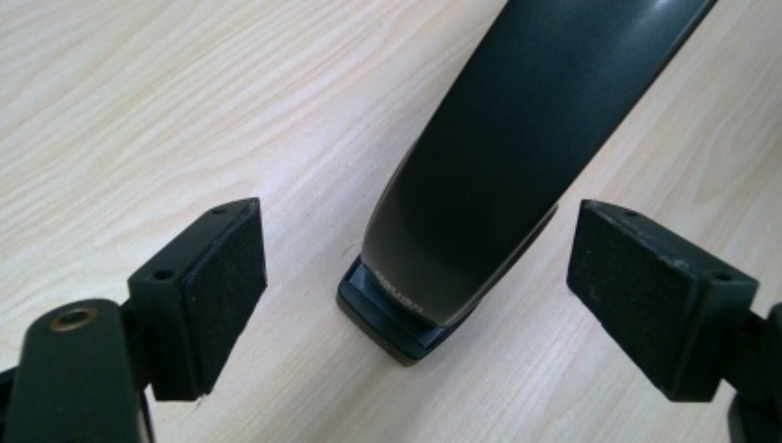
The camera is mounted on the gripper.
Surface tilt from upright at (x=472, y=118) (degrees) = 40
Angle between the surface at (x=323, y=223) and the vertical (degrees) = 90
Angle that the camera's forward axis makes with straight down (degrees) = 24
